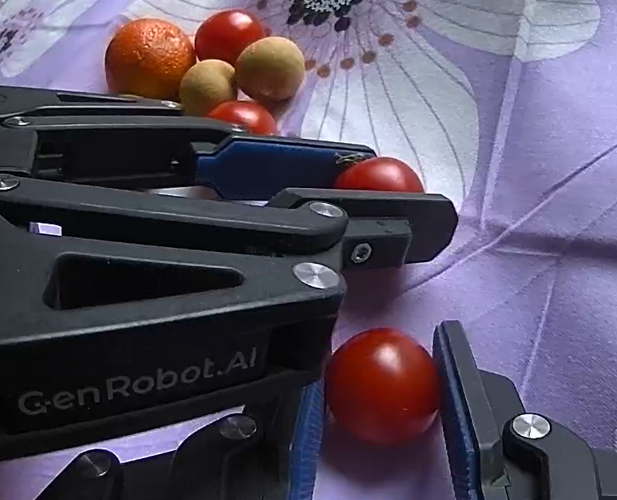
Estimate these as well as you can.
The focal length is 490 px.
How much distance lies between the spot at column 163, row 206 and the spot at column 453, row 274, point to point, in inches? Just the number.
3.4
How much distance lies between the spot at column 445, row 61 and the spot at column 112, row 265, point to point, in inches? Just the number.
5.9
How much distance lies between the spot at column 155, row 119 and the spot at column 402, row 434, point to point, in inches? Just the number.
4.0
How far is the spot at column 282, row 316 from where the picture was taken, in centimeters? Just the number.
6.3
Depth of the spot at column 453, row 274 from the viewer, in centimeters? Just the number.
13.4
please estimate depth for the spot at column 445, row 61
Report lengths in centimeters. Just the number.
16.6
